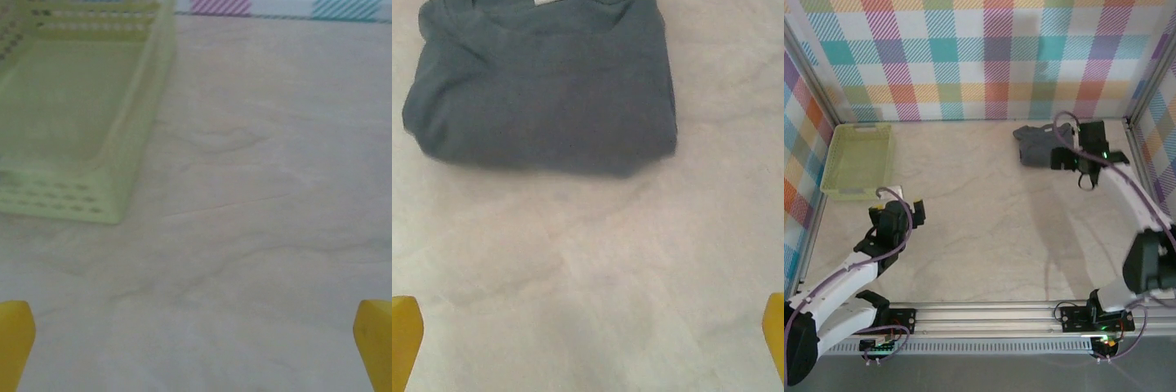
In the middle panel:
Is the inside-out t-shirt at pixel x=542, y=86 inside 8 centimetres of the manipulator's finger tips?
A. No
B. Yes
A
